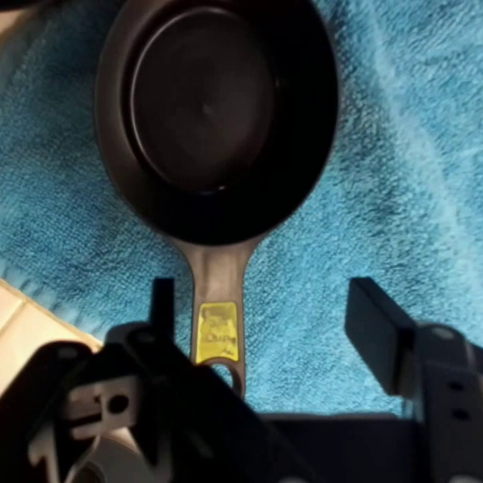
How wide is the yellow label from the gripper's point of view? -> 0.6 in.
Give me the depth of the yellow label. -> 7.0 in.
